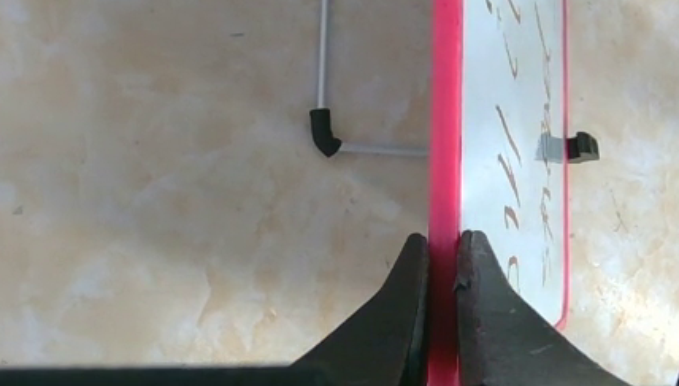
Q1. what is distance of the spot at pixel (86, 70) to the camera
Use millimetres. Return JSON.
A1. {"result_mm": 335}

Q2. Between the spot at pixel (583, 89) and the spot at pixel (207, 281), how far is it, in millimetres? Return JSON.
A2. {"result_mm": 266}

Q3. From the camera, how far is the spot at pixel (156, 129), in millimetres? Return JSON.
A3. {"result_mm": 343}

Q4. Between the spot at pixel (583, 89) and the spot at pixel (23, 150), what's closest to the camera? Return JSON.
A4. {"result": "spot at pixel (23, 150)"}

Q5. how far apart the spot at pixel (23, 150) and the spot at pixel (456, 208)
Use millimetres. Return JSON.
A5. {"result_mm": 248}

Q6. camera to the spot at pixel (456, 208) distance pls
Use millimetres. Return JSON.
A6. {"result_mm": 137}

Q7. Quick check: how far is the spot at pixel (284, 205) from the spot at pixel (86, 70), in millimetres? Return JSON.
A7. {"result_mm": 112}

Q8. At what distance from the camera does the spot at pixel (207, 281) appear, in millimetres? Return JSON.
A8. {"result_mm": 346}

